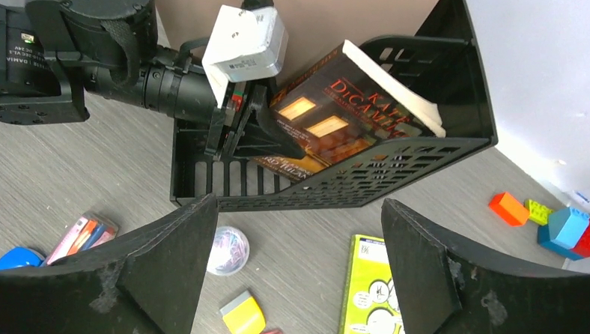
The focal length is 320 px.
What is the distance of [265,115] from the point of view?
0.273 metres

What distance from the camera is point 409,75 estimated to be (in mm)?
300

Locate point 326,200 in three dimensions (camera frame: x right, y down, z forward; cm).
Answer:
(4.1, 4.3, 41.6)

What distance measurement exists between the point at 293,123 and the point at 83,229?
0.279 meters

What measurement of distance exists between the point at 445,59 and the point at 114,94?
0.915 ft

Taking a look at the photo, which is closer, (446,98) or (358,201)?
(446,98)

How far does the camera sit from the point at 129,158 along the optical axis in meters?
0.455

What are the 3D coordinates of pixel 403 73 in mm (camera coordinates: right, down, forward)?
(101, -88, 300)

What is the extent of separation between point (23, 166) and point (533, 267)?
0.547m

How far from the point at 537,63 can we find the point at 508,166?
0.183 m

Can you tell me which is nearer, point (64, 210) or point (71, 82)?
point (71, 82)

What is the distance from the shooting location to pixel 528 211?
1.639 ft

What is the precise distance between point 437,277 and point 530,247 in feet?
1.813

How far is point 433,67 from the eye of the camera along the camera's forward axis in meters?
0.286

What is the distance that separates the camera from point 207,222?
0.138m

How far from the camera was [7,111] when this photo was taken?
238 millimetres

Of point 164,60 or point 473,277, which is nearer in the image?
point 473,277

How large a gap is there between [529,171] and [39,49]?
680 mm

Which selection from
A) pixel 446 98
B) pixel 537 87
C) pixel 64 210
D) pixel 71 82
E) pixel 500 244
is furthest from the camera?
pixel 500 244

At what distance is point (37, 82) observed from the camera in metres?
0.236

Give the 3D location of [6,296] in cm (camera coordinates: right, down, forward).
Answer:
(-4.2, 1.9, 4.8)

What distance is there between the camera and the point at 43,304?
0.172 feet

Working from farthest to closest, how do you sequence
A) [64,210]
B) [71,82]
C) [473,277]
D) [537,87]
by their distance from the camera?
[537,87] > [64,210] > [71,82] > [473,277]
